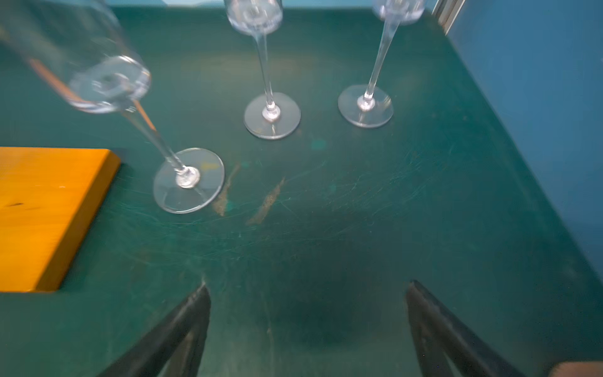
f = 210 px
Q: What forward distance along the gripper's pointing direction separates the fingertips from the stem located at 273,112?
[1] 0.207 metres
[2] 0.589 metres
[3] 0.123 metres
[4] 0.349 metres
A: 1
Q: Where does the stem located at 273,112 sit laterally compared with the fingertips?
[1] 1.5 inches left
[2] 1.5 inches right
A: 1
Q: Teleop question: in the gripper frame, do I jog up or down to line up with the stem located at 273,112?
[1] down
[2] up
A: 2
